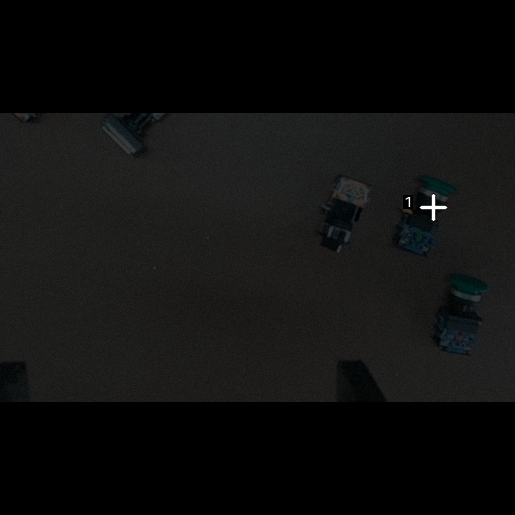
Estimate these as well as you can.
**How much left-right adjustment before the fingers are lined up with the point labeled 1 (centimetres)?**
right by 23.3 centimetres

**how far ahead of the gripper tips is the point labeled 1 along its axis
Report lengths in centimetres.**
about 37.0 centimetres

